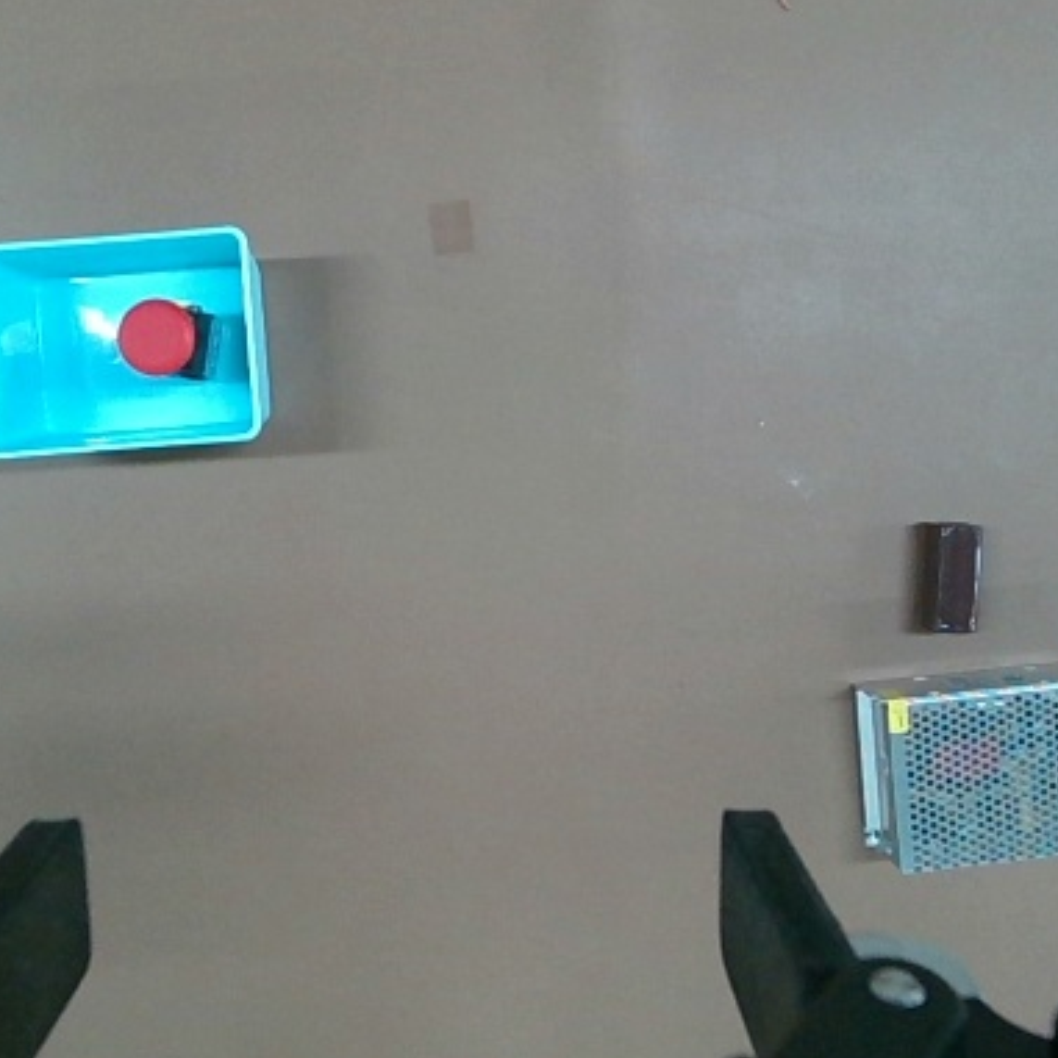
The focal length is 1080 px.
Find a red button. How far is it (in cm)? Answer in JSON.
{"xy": [156, 331], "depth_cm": 53.6}
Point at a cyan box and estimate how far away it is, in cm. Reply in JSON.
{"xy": [6, 354], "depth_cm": 56.9}
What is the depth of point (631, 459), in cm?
62.1
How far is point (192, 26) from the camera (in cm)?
60.7
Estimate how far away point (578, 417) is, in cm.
62.0
